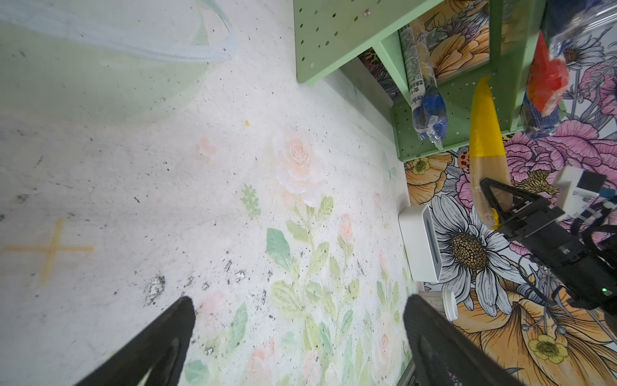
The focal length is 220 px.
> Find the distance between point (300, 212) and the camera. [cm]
28.5 centimeters
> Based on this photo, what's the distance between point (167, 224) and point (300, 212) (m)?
0.157 meters
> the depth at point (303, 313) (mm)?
257 millimeters
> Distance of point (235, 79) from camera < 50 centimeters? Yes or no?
Yes
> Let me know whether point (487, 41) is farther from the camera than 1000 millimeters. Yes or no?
No
